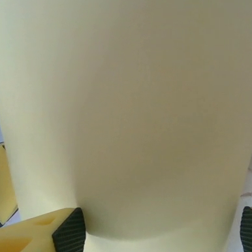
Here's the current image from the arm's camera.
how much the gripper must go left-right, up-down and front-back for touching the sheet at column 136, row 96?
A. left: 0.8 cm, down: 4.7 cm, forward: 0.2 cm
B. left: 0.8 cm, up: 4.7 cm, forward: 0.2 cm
B
